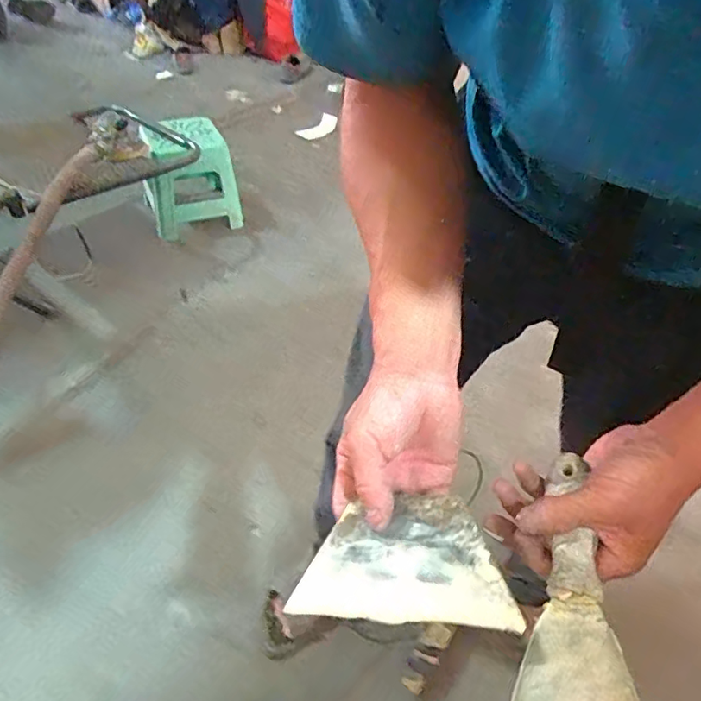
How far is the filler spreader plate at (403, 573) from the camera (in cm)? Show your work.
Edges: (284, 603), (525, 620)
True size ≈ 15.5 cm
Size in the image = √((525 - 284)² + (620 - 603)²) = 242 px
Focal length ≈ 530 px
Depth = focal length · true size / size in the image = 530 · 15.5 / 242 = 33.9 cm
